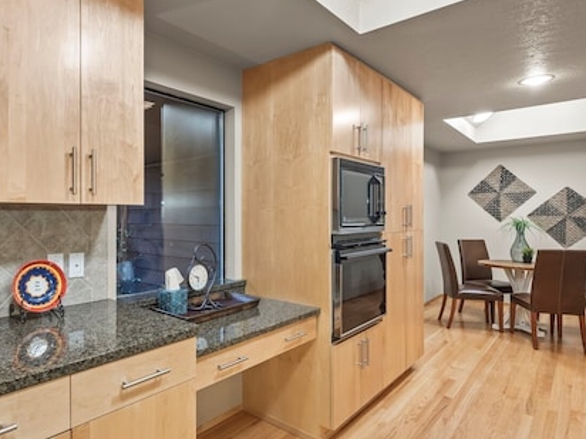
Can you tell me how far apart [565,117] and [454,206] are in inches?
73.3

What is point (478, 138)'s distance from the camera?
582 cm

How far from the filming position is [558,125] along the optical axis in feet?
17.4

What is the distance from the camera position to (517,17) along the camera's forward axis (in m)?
2.13

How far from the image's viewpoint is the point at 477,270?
18.7ft

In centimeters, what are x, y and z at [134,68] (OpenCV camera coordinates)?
(-68, -65, 160)

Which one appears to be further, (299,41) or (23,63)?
(299,41)

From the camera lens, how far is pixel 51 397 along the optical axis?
3.59 feet

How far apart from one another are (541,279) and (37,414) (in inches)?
175

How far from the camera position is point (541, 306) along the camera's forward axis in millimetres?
4352

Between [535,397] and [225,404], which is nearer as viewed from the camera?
[225,404]

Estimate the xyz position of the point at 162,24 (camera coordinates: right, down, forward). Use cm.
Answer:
(-70, -105, 202)

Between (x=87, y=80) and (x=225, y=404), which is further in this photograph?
(x=225, y=404)

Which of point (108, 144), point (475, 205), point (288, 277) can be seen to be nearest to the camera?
point (108, 144)

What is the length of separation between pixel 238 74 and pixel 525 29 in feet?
5.42

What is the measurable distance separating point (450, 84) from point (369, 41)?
45.2 inches

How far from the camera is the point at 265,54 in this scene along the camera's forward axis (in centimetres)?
245

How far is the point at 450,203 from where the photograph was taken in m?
6.63

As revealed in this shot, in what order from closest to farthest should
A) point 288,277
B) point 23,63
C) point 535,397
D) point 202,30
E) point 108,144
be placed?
point 23,63
point 108,144
point 202,30
point 288,277
point 535,397

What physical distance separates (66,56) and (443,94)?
2.99 m

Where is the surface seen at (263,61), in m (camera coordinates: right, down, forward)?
(-0.20, -1.04, 2.56)

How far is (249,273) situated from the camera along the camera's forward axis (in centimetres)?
268

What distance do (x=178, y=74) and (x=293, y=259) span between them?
1326 mm
